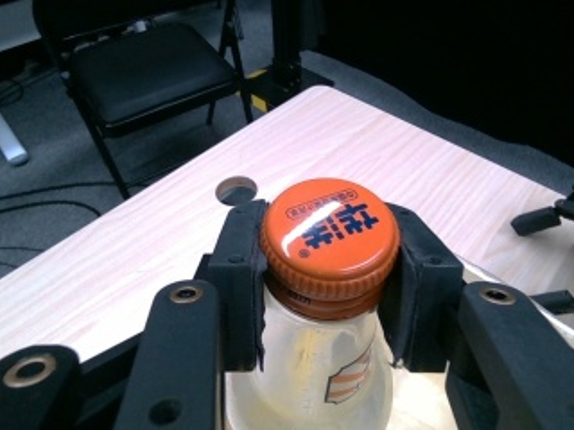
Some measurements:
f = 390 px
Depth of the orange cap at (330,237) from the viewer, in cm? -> 8.4
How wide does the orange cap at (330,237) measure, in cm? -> 2.9
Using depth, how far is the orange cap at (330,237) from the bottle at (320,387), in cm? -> 4.2
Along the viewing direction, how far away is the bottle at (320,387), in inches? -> 3.9
